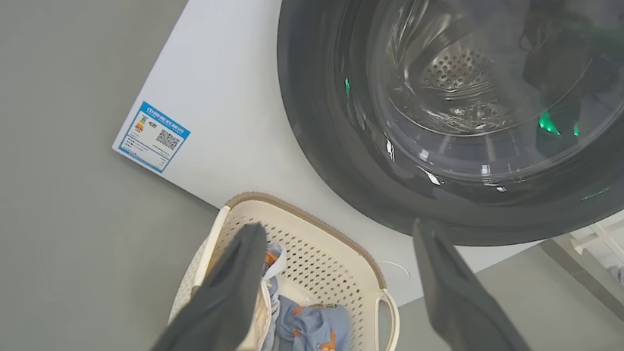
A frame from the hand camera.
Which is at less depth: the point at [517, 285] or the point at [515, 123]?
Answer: the point at [515, 123]
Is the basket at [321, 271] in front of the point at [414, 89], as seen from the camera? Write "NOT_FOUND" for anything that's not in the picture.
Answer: no
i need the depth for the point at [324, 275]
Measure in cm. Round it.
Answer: 62 centimeters
